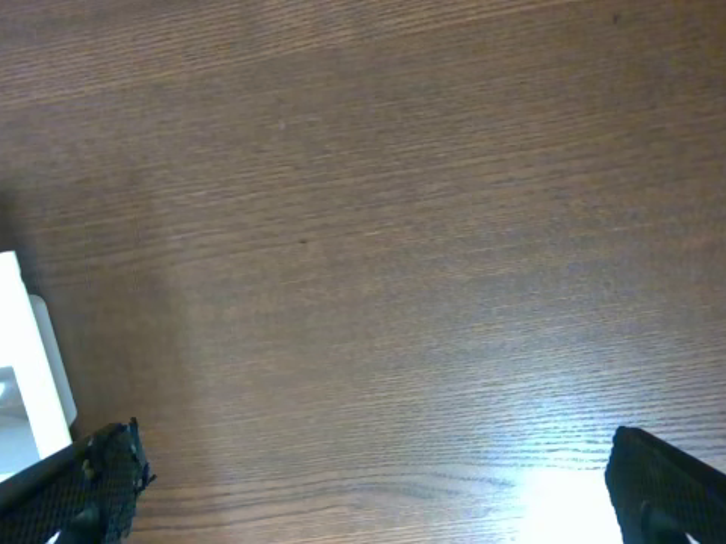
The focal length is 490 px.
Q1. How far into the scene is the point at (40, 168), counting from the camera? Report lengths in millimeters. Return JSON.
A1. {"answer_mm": 302}

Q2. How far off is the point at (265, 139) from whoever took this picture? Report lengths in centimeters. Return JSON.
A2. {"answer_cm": 29}

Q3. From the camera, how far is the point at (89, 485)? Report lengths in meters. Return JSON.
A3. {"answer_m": 0.08}

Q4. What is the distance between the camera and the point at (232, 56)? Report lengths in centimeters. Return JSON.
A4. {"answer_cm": 29}

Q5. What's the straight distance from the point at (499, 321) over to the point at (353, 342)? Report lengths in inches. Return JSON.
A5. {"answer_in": 4}

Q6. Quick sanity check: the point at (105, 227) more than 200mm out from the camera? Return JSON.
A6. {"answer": true}

